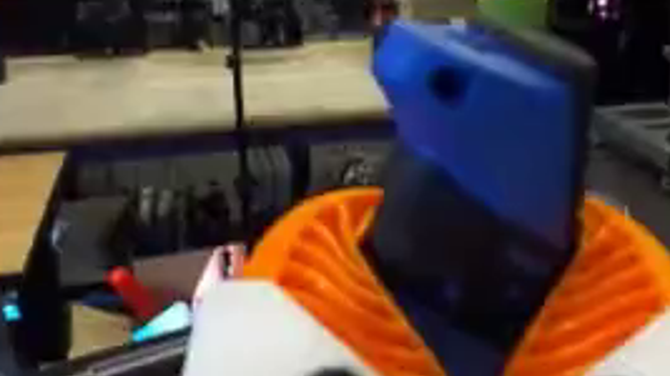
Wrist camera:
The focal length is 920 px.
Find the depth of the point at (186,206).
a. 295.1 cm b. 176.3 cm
a.
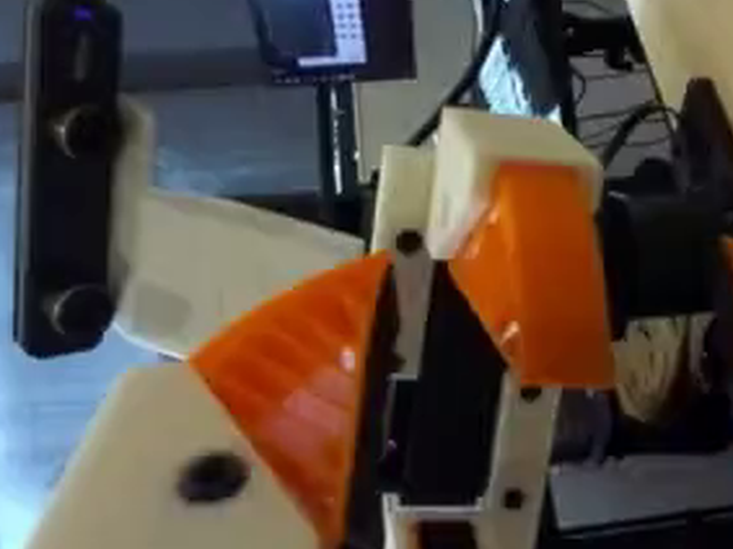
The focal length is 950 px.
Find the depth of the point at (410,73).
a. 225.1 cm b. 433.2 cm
a.
